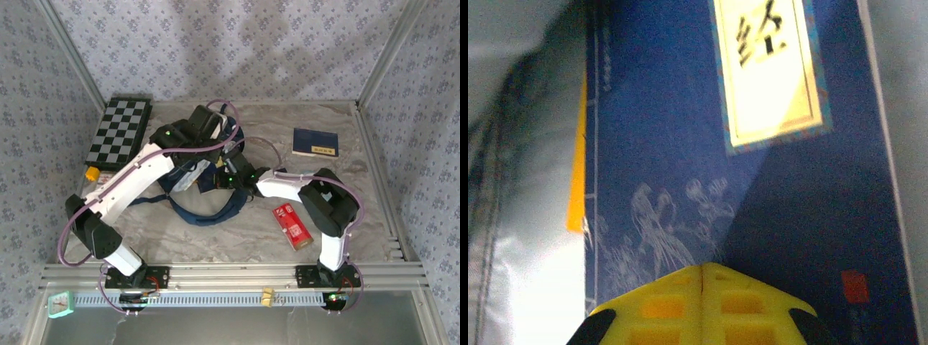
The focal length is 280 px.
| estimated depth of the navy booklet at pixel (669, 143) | 11 centimetres |
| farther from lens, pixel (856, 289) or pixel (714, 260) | pixel (714, 260) |
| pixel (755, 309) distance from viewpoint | 7 centimetres |
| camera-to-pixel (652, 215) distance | 11 centimetres |
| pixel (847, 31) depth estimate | 8 centimetres |
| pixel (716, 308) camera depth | 6 centimetres |
